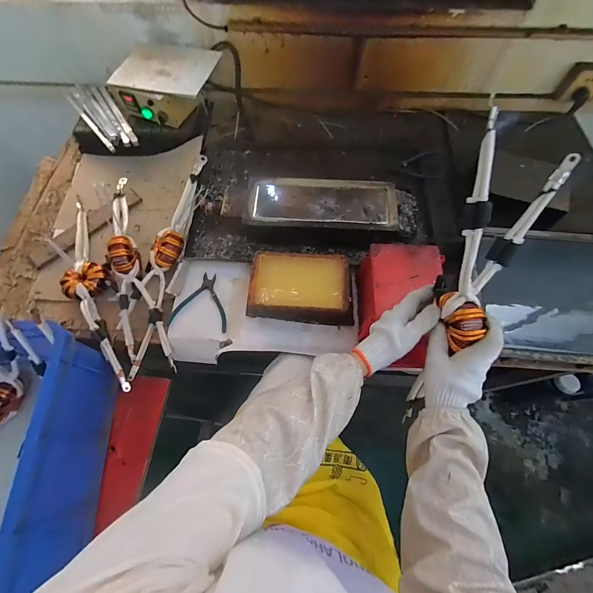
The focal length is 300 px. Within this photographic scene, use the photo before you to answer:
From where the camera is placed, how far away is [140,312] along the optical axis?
0.673 metres

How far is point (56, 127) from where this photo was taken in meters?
1.265

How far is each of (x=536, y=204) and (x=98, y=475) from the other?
841 mm

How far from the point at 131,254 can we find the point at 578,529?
1.761 meters

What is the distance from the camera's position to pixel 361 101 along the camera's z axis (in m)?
0.984

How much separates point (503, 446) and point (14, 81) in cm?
239.1

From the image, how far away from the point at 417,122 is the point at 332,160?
33.7 centimetres

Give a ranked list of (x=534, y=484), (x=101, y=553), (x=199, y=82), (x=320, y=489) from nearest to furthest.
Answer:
1. (x=101, y=553)
2. (x=320, y=489)
3. (x=199, y=82)
4. (x=534, y=484)

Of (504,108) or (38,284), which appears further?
(504,108)

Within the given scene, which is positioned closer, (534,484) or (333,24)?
(333,24)

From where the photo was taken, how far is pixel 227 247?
2.376 ft

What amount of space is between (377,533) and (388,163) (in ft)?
2.739

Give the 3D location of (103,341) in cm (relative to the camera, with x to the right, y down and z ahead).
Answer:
(-40.3, 9.3, 61.6)

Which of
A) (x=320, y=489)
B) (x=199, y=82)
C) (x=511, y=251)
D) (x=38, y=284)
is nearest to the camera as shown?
(x=511, y=251)

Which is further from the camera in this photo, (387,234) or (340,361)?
(387,234)

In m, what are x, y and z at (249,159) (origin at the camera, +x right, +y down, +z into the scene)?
(-0.136, -0.395, 0.852)

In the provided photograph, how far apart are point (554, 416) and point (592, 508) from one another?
33.8 cm

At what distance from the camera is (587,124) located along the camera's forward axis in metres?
1.182

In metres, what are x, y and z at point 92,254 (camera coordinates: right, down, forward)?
(-0.516, -0.108, 0.750)

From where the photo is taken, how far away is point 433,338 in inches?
16.88

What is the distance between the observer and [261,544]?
251 millimetres

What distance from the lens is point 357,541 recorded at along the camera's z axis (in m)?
0.447

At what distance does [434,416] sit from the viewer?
0.388 m
